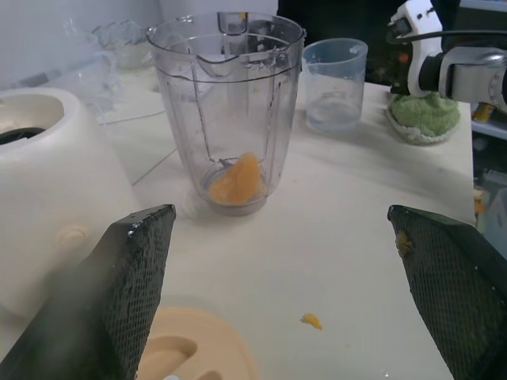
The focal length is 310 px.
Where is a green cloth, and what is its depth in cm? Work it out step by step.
Position in the image: (432, 114)
Edges: (395, 98), (455, 124)
Size in the image = sqrt((455 - 395)^2 + (124 - 98)^2) = 65 px
Physical size ≈ 9.4 cm
Distance from the camera = focal length * physical size / size in the image = 310 * 9.4 / 65 = 44.8 cm
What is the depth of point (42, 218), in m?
0.20
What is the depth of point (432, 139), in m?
0.43
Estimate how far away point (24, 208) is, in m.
0.19
